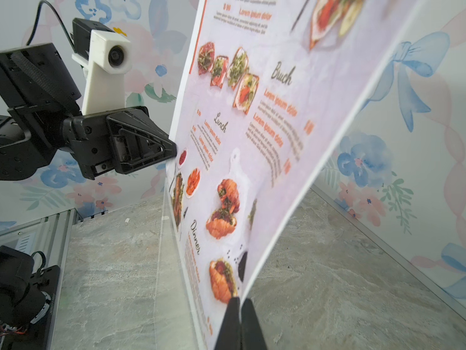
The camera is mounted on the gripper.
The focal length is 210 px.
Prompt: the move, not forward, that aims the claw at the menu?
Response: right by 1.7 cm / up by 9.3 cm

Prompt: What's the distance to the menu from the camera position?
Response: 9.9 cm

